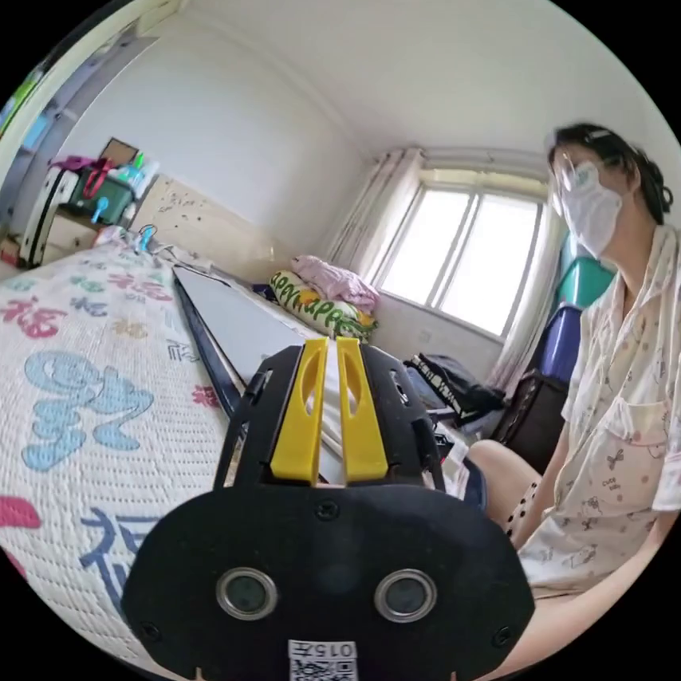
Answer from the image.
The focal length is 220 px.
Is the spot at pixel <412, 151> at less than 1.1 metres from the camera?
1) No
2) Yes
1
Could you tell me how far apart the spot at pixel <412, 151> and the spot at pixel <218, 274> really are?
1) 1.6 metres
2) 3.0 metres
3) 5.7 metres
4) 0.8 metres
2
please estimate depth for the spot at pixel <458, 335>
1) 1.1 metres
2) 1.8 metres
2
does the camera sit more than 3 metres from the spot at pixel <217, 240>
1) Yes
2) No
2
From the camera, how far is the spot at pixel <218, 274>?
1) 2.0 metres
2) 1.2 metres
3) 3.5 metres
1
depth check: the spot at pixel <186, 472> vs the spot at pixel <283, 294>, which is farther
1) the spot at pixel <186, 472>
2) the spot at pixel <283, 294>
2
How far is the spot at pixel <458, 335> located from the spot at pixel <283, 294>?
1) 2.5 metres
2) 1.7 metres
2
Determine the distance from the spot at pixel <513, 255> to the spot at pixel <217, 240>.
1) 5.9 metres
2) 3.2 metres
2
